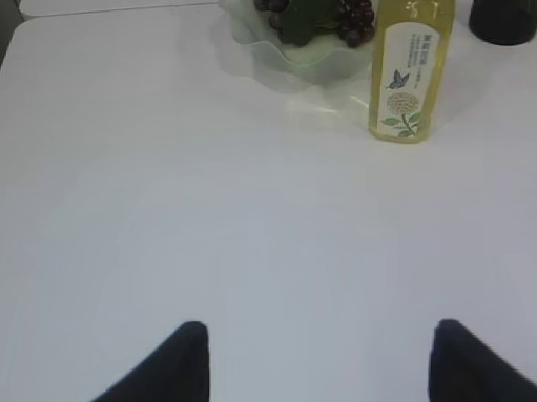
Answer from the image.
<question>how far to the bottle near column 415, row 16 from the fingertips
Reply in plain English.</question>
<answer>The bottle near column 415, row 16 is located 35cm from the end effector's fingertips.</answer>
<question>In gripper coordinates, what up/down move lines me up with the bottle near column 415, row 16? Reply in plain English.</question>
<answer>The TCP, moving up or down in the gripper's frame to center on the bottle near column 415, row 16, needs to go 8cm up.</answer>
